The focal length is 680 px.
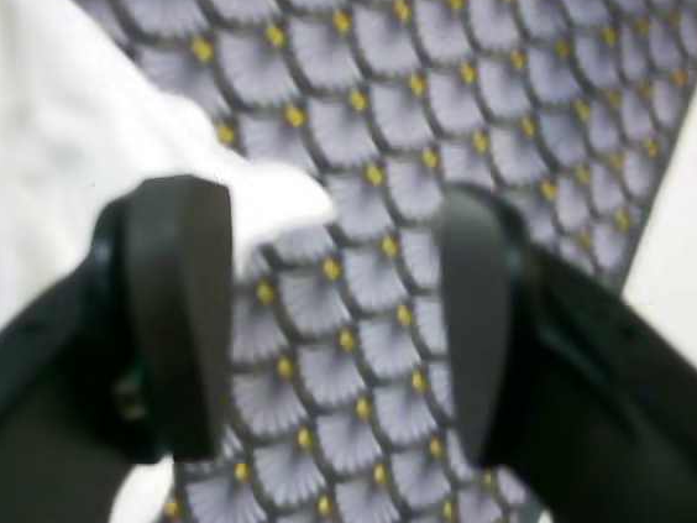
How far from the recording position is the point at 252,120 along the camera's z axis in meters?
0.228

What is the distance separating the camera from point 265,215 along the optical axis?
23.3cm

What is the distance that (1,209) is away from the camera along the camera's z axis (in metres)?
0.185

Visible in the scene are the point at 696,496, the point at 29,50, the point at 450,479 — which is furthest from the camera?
the point at 450,479

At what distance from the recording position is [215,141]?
0.221m

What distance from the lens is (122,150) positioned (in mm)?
201

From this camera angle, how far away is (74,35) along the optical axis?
0.193 metres

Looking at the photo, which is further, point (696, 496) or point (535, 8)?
point (535, 8)

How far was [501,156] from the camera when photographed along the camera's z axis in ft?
0.935

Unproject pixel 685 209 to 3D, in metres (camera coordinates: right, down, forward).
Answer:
(0.172, -0.026, 0.351)

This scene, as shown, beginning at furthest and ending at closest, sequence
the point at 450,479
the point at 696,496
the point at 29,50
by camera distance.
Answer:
the point at 450,479, the point at 29,50, the point at 696,496

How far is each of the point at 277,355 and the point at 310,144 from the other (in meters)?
0.076

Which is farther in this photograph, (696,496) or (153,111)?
(153,111)

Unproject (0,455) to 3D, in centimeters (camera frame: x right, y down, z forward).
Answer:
(-3.5, 1.9, 6.6)

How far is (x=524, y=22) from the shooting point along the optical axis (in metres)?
0.286

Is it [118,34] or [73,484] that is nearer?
[73,484]

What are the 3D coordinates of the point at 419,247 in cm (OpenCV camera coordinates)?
(2.8, -0.5, 26.7)

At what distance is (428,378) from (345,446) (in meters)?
0.044

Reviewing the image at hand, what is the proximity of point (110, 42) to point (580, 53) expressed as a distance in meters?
0.203

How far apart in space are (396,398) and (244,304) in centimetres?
7.5

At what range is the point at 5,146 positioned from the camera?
0.612 feet

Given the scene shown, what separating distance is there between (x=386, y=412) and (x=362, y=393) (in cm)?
1.4

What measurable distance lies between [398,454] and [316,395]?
46 mm
